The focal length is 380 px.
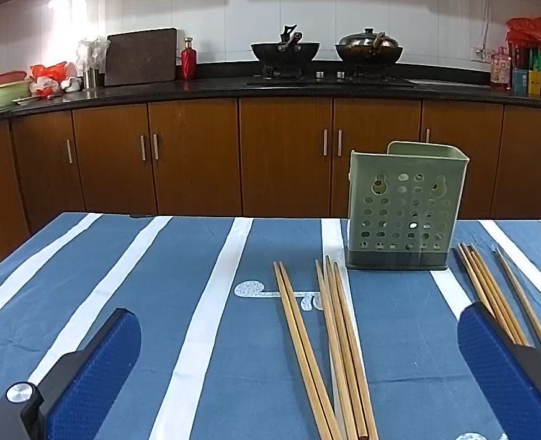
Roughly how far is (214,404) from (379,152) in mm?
1416

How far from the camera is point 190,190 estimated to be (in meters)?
1.61

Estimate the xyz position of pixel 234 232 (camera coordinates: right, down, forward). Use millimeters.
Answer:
(-51, 18, 547)

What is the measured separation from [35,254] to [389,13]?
201.1 centimetres

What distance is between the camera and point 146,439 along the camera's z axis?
0.23 meters

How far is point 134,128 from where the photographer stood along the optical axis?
1.50 metres

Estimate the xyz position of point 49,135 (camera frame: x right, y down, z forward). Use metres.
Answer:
(-1.019, -0.369, 1.516)

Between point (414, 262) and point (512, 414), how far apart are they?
384 mm

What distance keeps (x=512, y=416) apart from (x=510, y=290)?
38.2 centimetres

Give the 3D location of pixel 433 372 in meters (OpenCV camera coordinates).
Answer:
(0.134, 0.131, 0.283)

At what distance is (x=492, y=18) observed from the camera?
174.5 centimetres

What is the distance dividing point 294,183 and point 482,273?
1.21 meters

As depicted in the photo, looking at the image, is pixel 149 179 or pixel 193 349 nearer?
pixel 193 349

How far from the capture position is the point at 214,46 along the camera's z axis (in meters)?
1.89

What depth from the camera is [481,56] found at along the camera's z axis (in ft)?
6.04

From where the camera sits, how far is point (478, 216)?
1.64 m

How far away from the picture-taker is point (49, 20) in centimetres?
181.8

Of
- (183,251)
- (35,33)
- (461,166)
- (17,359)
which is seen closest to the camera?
(17,359)

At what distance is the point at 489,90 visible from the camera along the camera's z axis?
161.3 cm

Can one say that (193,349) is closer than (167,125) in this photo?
Yes

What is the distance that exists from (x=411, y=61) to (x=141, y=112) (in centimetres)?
143.7

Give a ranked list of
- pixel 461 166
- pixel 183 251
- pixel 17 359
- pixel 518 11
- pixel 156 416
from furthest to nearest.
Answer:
1. pixel 518 11
2. pixel 183 251
3. pixel 461 166
4. pixel 17 359
5. pixel 156 416

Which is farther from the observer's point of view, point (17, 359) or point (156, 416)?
point (17, 359)
